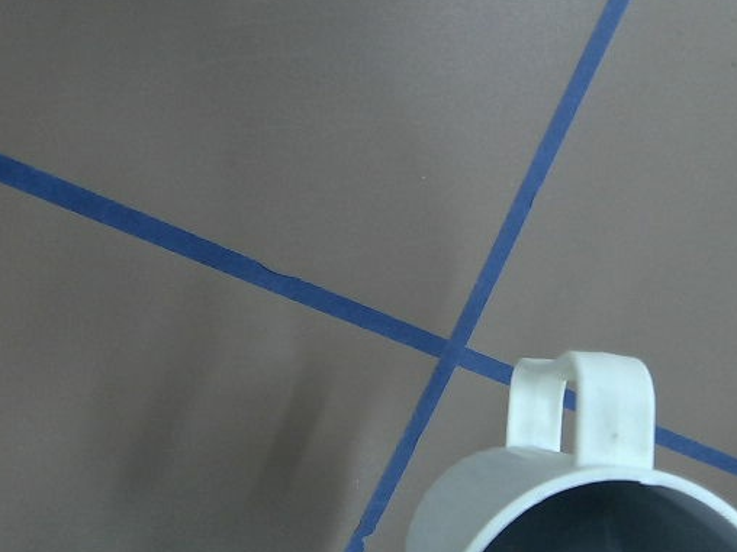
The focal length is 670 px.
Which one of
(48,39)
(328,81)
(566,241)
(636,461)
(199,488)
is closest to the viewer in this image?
(636,461)

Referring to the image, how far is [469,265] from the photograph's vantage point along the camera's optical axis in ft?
1.026

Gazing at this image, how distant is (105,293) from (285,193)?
3.26 inches

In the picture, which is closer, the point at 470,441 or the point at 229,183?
the point at 229,183

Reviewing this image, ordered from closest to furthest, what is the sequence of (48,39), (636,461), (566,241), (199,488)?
1. (636,461)
2. (48,39)
3. (199,488)
4. (566,241)

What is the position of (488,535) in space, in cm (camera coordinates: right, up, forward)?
(2.7, -5.8, 15.0)

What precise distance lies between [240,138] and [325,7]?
2.45 inches

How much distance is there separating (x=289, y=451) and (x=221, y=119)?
5.89 inches

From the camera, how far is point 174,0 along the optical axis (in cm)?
25.6

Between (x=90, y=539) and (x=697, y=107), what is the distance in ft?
1.131

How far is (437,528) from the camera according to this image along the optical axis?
0.183 m

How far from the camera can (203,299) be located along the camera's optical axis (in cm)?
28.4

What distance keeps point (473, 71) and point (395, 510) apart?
211 millimetres

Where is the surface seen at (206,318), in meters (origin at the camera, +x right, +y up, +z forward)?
(-0.068, -0.018, 0.285)

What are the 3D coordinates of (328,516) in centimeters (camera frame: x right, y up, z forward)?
(-1.9, -11.5, 32.2)

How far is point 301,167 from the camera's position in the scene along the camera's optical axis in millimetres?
282

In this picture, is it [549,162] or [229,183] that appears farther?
[549,162]

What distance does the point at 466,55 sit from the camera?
0.952ft

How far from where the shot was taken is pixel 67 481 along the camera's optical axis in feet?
0.935

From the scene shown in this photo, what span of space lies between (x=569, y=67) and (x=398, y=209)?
102 millimetres

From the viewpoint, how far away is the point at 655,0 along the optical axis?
30.7 cm

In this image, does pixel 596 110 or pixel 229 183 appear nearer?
pixel 229 183

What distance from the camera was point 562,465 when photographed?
6.40 inches
